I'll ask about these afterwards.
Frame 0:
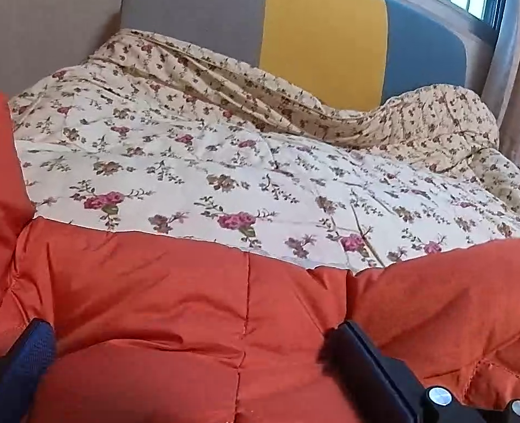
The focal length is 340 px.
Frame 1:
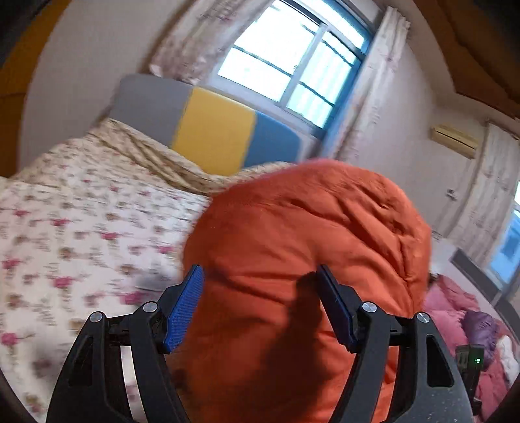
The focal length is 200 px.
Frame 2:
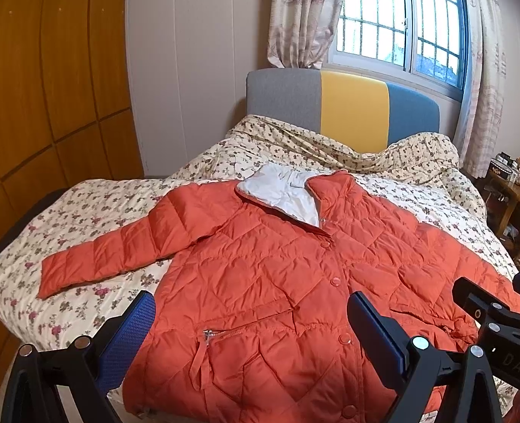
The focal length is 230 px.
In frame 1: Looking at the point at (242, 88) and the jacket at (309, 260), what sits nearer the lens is the jacket at (309, 260).
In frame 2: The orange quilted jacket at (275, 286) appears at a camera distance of 32.5 cm.
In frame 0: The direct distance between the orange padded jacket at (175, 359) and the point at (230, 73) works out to 80.7 cm.
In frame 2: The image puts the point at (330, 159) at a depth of 111.4 cm.
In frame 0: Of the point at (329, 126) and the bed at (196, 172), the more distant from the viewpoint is the point at (329, 126).
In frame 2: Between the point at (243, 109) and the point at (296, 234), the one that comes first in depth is the point at (296, 234).
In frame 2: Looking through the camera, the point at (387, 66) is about 117.0 cm away.
